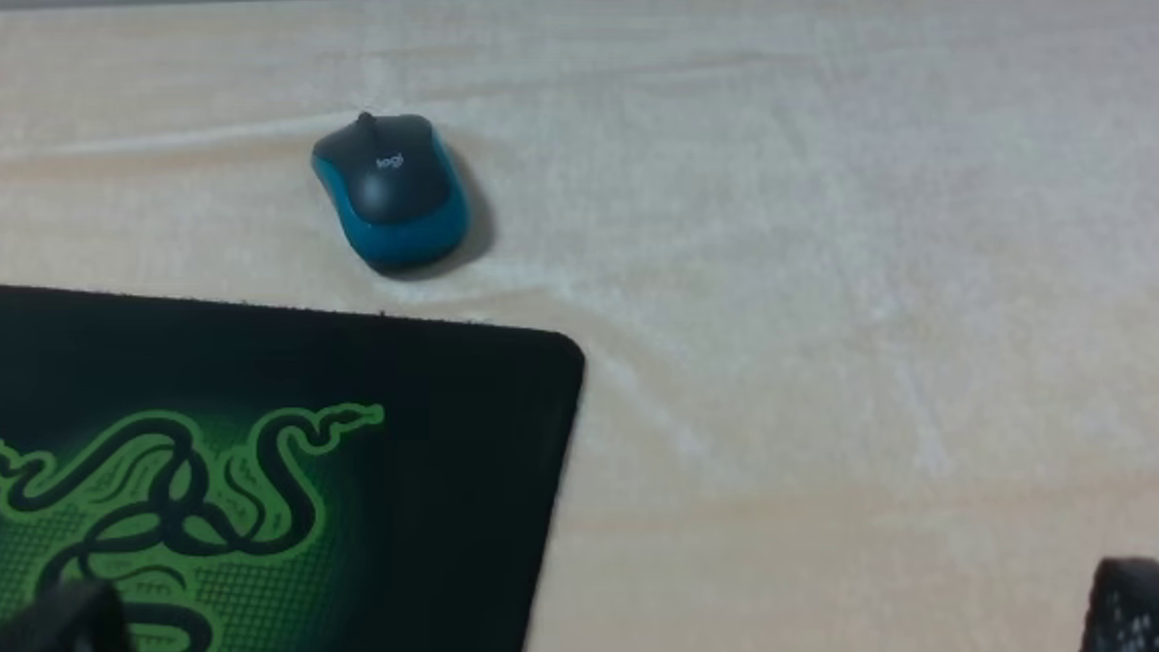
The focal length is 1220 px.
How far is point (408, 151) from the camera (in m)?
0.52
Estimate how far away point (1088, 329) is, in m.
0.48
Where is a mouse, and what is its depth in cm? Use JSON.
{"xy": [390, 178], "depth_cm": 50.9}
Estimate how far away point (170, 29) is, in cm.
65.5
